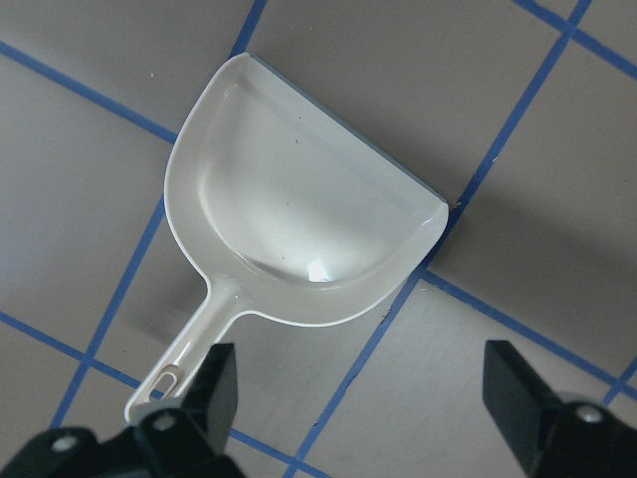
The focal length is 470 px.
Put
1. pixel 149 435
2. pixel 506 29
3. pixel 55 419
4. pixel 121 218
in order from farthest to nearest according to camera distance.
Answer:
1. pixel 55 419
2. pixel 121 218
3. pixel 506 29
4. pixel 149 435

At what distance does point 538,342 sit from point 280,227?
274 mm

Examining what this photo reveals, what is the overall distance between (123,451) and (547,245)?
41.7 centimetres

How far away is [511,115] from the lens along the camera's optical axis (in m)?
0.41

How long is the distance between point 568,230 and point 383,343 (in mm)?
201

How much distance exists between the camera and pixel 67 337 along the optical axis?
0.46 m

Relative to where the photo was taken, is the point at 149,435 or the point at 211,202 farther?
the point at 211,202

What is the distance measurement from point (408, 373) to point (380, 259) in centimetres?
12.2

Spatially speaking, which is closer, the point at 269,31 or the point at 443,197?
the point at 269,31

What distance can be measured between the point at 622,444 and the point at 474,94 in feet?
1.17

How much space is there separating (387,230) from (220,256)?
15.4 centimetres

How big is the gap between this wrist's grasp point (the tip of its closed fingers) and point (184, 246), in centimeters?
26.1

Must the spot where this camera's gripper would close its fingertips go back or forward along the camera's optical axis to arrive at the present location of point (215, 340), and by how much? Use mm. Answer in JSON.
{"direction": "forward", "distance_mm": 220}

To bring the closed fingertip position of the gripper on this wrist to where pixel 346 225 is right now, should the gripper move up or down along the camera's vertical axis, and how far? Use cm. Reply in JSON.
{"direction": "up", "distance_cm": 5.0}

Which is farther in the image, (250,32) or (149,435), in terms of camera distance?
(250,32)

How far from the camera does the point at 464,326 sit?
449 mm

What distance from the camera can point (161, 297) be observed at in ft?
1.46

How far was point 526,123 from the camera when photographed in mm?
406

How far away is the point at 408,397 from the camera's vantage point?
46.6 centimetres

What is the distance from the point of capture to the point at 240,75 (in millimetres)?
398

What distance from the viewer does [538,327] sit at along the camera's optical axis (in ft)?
1.47

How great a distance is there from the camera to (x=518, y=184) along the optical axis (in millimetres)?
418

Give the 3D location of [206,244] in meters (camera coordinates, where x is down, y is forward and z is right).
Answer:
(0.006, 0.421, -0.109)

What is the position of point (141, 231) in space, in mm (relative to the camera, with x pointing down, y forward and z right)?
(-6, 432, -172)

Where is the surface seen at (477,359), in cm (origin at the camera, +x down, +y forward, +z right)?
(12.0, 45.6, 14.8)

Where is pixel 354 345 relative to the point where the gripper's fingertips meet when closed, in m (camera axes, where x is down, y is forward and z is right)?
(0.066, 0.296, 0.016)

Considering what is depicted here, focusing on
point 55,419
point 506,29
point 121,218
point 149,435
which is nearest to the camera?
point 149,435
